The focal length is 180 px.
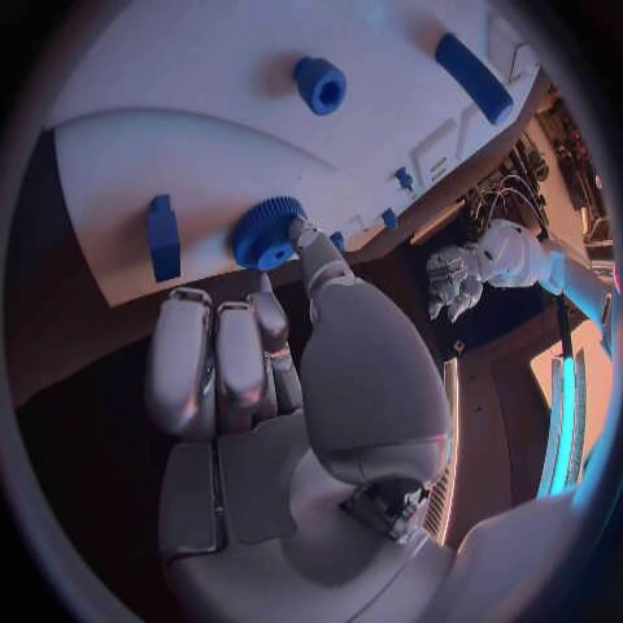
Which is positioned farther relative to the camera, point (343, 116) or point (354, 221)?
point (354, 221)

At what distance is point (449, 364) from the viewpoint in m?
2.033

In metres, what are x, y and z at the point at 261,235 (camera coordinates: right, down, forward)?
(-0.029, -0.040, 0.111)

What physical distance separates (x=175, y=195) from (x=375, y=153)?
13.6cm

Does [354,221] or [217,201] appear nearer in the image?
[217,201]

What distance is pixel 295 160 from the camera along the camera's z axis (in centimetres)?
8.6

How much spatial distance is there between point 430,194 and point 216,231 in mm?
361

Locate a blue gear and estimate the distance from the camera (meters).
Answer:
(265, 234), 0.111 meters

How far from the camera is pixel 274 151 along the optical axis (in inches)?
2.93

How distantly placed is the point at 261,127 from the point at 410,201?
0.286 metres

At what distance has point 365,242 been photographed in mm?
328

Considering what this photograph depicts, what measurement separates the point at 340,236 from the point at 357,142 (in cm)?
11.5

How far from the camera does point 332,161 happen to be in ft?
0.332

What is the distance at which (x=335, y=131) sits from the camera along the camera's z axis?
7.9 cm

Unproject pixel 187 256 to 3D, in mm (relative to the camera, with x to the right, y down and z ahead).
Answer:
(-81, -30, 103)

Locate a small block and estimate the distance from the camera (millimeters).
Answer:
[162,236], 51 millimeters

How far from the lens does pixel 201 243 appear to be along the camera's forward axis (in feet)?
0.332

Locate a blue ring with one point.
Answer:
[321,85]

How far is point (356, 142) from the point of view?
9.3cm
